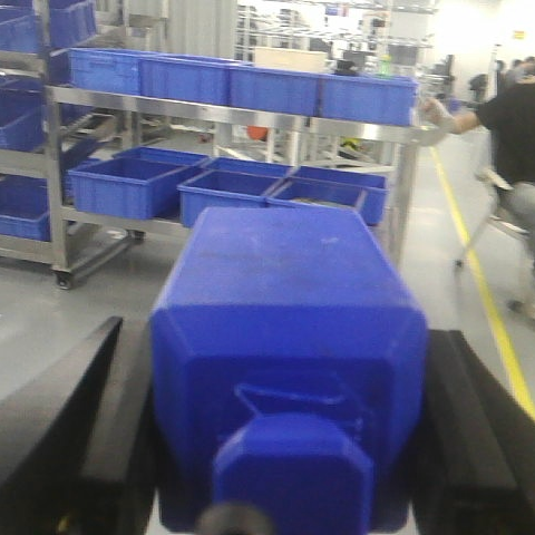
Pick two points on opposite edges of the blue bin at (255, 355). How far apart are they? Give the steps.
Real span ≈ 4.3 cm
Edges: (153, 359), (425, 349)
Apparent span = √((425 - 153)² + (359 - 349)²) = 272 px
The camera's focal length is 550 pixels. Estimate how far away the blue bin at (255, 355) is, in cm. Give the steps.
Distance from the camera = focal length × real span / apparent span = 550 × 4.3 / 272 = 8.7 cm
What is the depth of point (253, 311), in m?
0.09
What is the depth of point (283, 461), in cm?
7.5
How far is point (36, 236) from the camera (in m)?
2.53
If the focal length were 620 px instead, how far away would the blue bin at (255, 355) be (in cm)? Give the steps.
Distance from the camera = focal length × real span / apparent span = 620 × 4.3 / 272 = 9.8 cm
